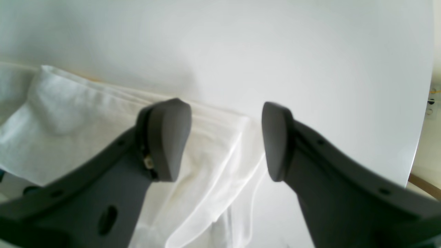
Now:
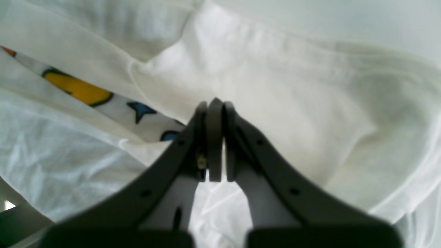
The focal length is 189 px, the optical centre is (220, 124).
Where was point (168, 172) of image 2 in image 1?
on the gripper
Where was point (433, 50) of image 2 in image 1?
[246, 91]
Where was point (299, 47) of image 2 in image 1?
[145, 98]
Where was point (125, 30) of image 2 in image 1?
out of view
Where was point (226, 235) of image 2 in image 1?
out of view
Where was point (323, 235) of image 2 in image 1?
on the gripper
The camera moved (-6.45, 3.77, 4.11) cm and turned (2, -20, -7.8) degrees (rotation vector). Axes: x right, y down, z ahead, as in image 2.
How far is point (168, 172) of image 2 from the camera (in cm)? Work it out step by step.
Match in image 1: it moves with the camera, so can't triangulate
Depth: about 6.7 cm
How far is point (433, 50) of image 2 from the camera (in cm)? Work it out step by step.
Match in image 1: (246, 91)
Lens distortion: too large to triangulate
Depth: about 14.2 cm
